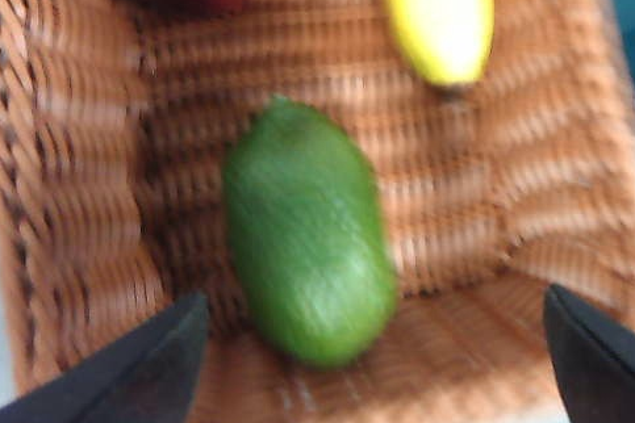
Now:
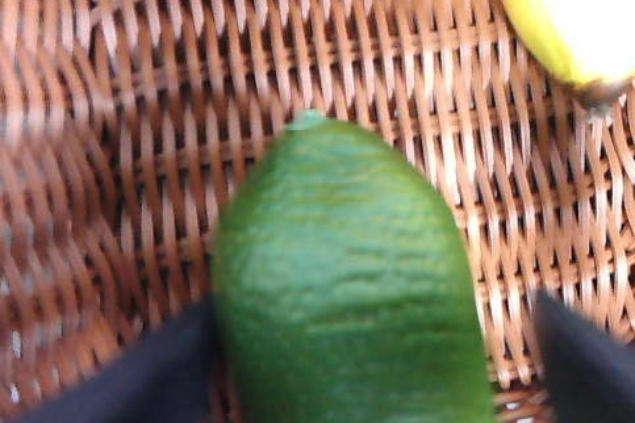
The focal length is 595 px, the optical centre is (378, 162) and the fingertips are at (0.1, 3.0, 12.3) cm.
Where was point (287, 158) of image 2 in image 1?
[270, 121]
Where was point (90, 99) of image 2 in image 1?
[139, 101]
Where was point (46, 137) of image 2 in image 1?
[114, 120]
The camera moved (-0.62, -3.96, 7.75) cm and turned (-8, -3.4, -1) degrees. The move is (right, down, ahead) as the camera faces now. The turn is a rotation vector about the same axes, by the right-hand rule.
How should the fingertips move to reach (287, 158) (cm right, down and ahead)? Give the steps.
In image 1: (270, 121)
Lens distortion: small
With the camera's turn undone = (270, 121) rotated by (8, 3.4, 1) degrees = (306, 35)
Parallax in y = 35 - 158 = -123 px
Pixels from centre = 35 - 162 = -127 px
Depth = (focal length × move down - pixels from centre × move ahead) / parallax = (595 × (-3.96) - (-127) × 7.75) / (-123) = (-2356.2 - (-984.25)) / (-123) = -1371.95 / (-123) = 11.2 cm
Right of the camera = (x - centre x) × depth / focal length = (287 - 378) × 11.2 / 595 = -1.7 cm
Down from the camera = (y - centre y) × depth / focal length = (158 - 162) × 11.2 / 595 = -0.1 cm
From the fingertips = (right, down, depth) - fingertips = (-1.7, -0.1, 11.2) - (0.1, 3.0, 12.3) = (-1.8, -3.1, -1.1) cm
Is that point where the fingertips would close? no
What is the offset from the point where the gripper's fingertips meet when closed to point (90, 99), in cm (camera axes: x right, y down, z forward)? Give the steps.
In image 1: (139, 101)
Lens distortion: small
With the camera's turn undone = (139, 101) rotated by (8, 3.4, 1) degrees = (176, 14)
Parallax in x = 176 - 90 = 86 px
Pixels from centre = 176 - 378 = -202 px
Depth = (focal length × move right - pixels from centre × move ahead) / parallax = (595 × (-0.62) - (-202) × 7.75) / 86 = (-368.9 - (-1565.5)) / 86 = 1196.6 / 86 = 13.9 cm
Right of the camera = (x - centre x) × depth / focal length = (90 - 378) × 13.9 / 595 = -6.7 cm
Down from the camera = (y - centre y) × depth / focal length = (99 - 162) × 13.9 / 595 = -1.5 cm
From the fingertips = (right, down, depth) - fingertips = (-6.7, -1.5, 13.9) - (0.1, 3.0, 12.3) = (-6.8, -4.5, 1.6) cm
Is that point where the fingertips would close? no
